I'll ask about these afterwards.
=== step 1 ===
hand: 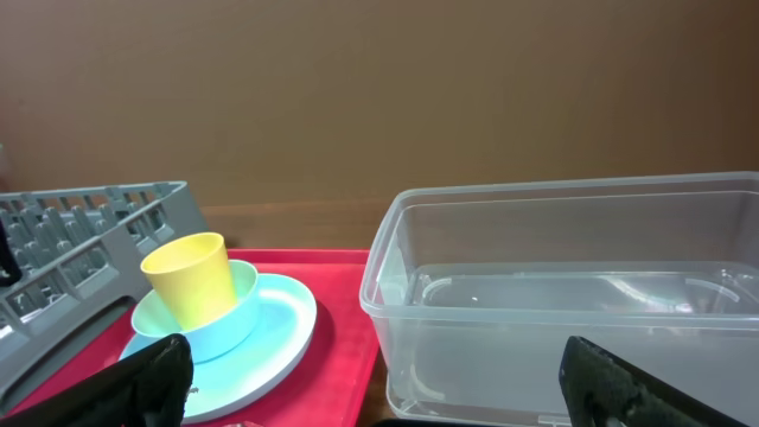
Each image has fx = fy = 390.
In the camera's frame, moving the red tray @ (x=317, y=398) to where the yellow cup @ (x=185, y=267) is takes 0.12 meters to the left, 0.10 meters up and 0.03 meters forward.
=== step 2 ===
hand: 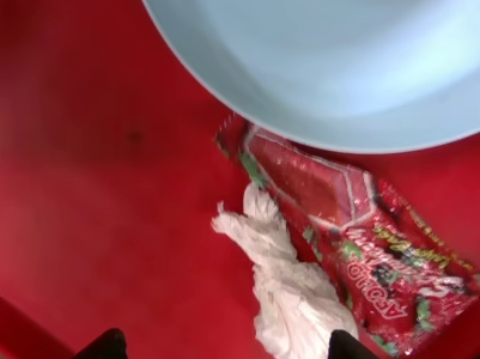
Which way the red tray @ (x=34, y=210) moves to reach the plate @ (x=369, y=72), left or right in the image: right.
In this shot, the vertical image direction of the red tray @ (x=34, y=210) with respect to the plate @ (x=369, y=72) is down.
